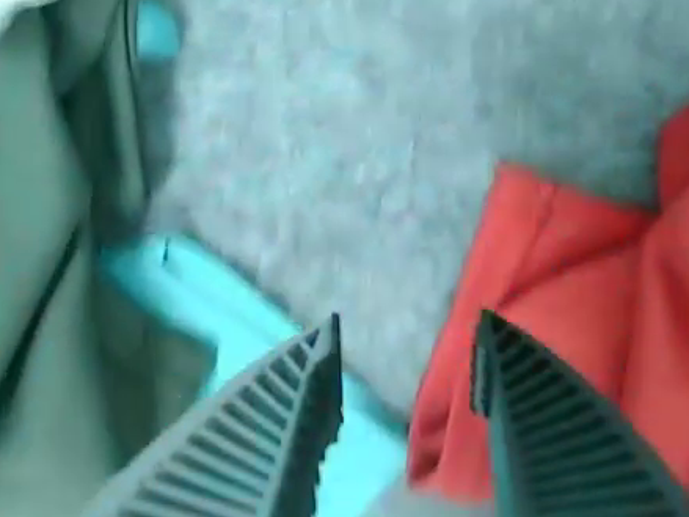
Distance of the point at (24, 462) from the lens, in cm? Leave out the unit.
19.5
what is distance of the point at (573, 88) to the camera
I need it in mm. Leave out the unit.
215
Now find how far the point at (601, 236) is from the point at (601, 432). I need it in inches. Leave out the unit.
5.2
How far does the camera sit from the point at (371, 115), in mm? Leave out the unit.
216
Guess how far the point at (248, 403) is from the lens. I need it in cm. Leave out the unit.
10.7
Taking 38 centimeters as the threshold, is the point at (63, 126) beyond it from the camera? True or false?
false
